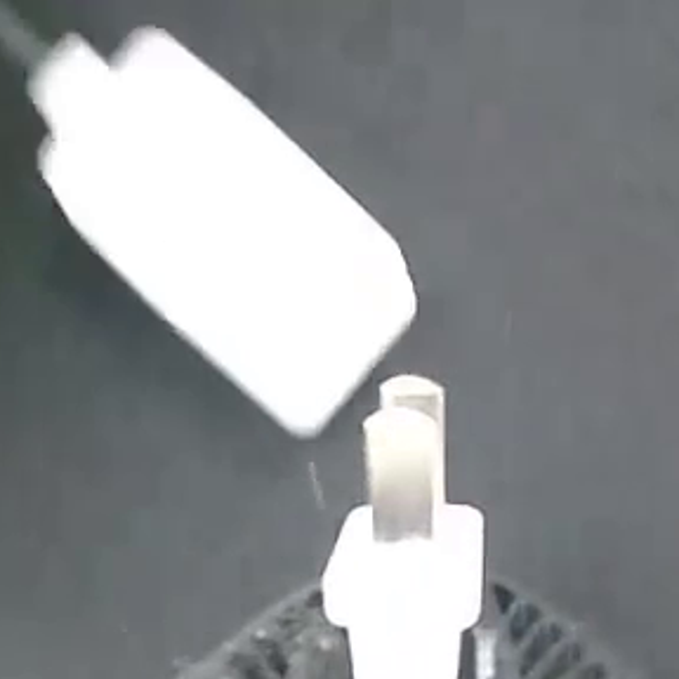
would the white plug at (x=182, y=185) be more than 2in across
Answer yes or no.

no

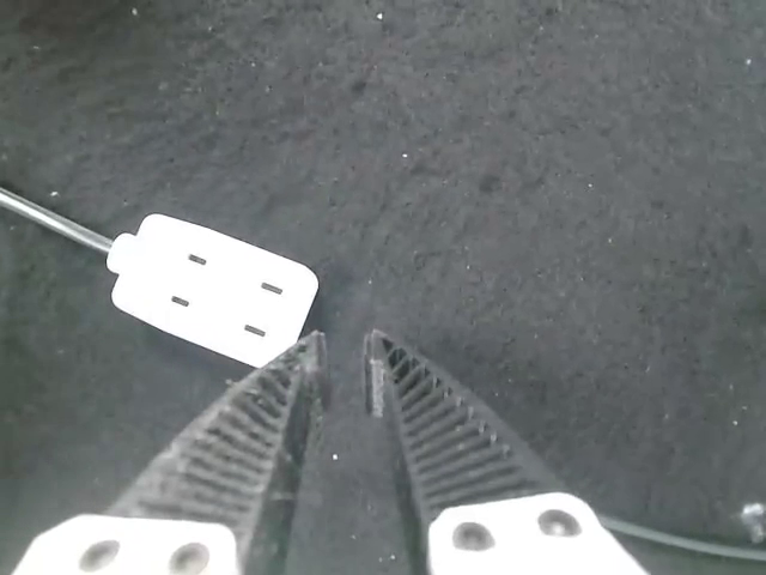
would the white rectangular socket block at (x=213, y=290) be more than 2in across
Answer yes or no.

no

